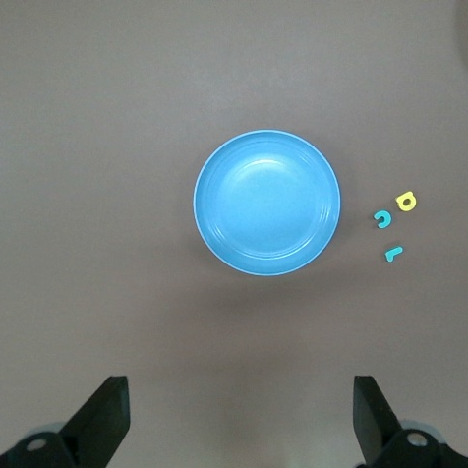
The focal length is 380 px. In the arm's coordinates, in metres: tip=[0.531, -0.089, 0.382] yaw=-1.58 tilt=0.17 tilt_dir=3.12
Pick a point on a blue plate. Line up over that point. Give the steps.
Blue plate: at (267, 203)
Where the gripper would land: (259, 214)
Error right in the image ~ 0.012 m
Error up in the image ~ 0.015 m
Image right, in the arm's axes = (cos(yaw), sin(yaw)) = (cos(-1.58), sin(-1.58)) = (-0.009, -1.000)
Image up, in the arm's axes = (-sin(yaw), cos(yaw)) = (1.000, -0.009)
Move = error right * image right + error up * image up = 0.012 * (-0.009, -1.000) + 0.015 * (1.000, -0.009) = (0.015, -0.012) m
New position = tip + move = (0.531, -0.089) + (0.015, -0.012) = (0.546, -0.101) m
Length of the move = sqrt(0.015**2 + (-0.012)**2) = 0.019 m
Lined up before moving (within 0.02 m)? 0.019 < 0.02, so yes
